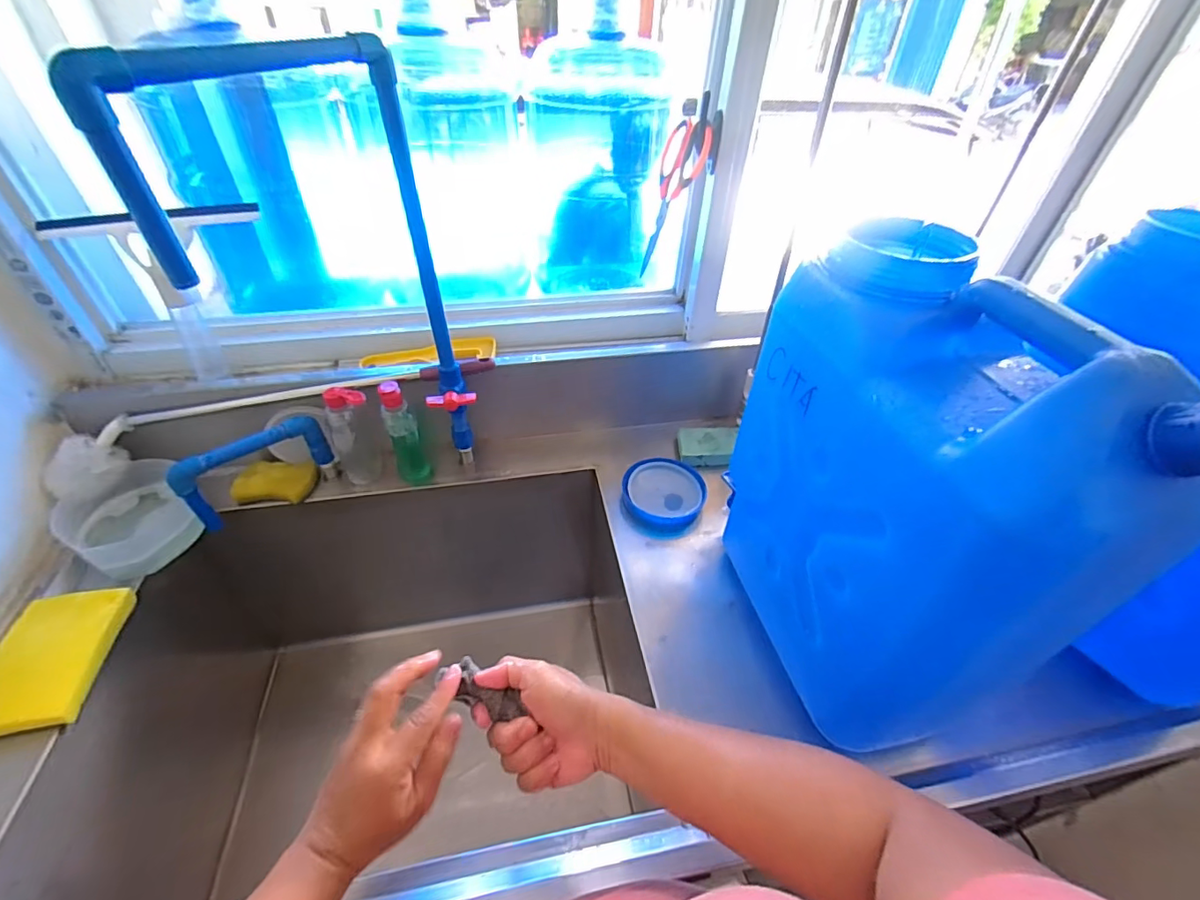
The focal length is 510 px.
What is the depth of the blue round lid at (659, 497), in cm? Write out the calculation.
Opposite edges: (621, 496), (706, 496)
Physical size ≈ 12.9 cm
Size in the image = 706 - 621 = 85 px
Distance from the camera = focal length × physical size / size in the image = 510 × 12.9 / 85 = 77.4 cm
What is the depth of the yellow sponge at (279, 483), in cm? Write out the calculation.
Opposite edges: (231, 483), (319, 480)
Physical size ≈ 12.9 cm
Size in the image = √((319 - 231)² + (483 - 480)²) = 88 px
Distance from the camera = focal length × physical size / size in the image = 510 × 12.9 / 88 = 74.8 cm
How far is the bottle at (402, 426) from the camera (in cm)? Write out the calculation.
Opposite edges: (388, 381), (420, 485)
Physical size ≈ 16.2 cm
Size in the image = √((420 - 388)² + (485 - 381)²) = 109 px
Distance from the camera = focal length × physical size / size in the image = 510 × 16.2 / 109 = 75.8 cm
